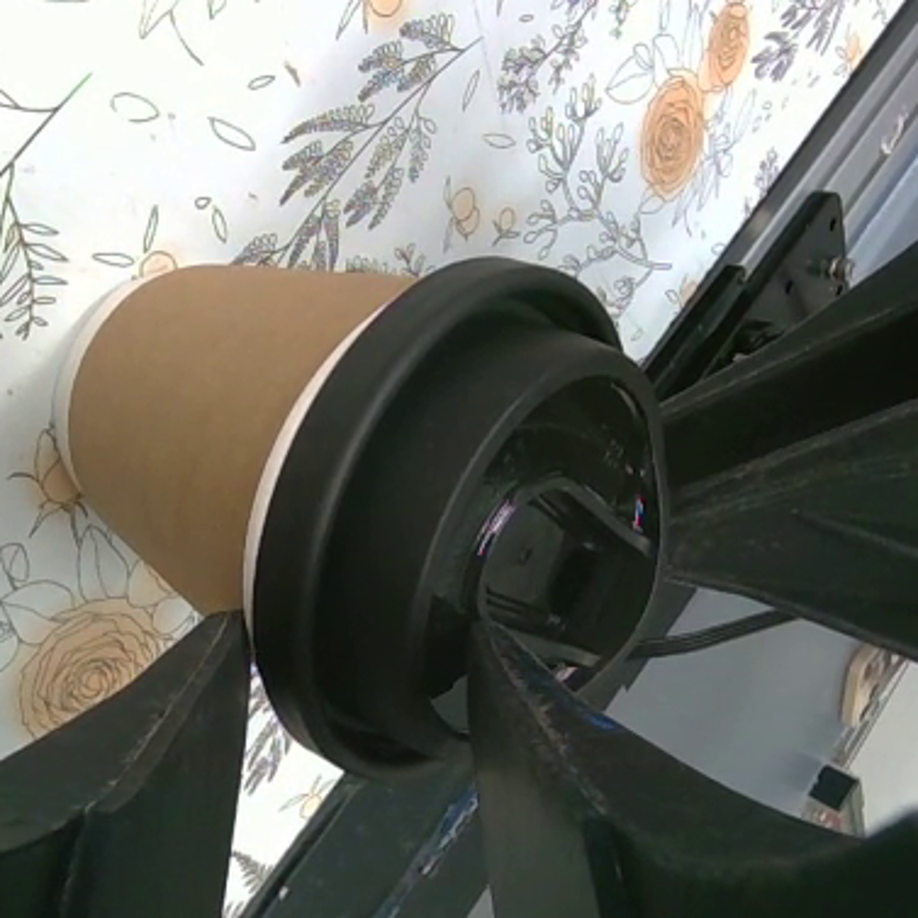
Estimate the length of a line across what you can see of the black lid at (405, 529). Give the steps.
Physical span: about 7.2 cm
Edges: (252, 604), (653, 410)
Span in the image = sqrt((653 - 252)^2 + (604 - 410)^2) = 445 px
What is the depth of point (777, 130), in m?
0.376
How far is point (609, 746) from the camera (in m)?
0.093
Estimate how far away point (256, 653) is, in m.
0.142
